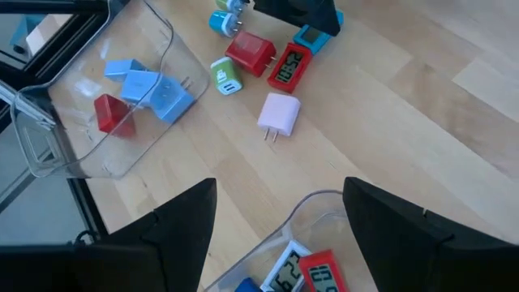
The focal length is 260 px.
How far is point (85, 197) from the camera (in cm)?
43.1
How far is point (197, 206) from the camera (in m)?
0.081
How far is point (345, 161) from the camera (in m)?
0.306
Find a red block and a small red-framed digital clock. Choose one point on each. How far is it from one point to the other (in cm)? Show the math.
Red block: at (251, 51), depth ≈ 36.1 cm
Small red-framed digital clock: at (284, 79), depth ≈ 34.9 cm
Difference across the image ≈ 6.1 cm
Depth difference = 36.1 − 34.9 = 1.2 cm
Total distance = √(difference across the image² + depth difference²) = √(6.1² + 1.2²) = 6.2 cm
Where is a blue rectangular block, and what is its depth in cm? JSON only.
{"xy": [117, 67], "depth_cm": 41.3}
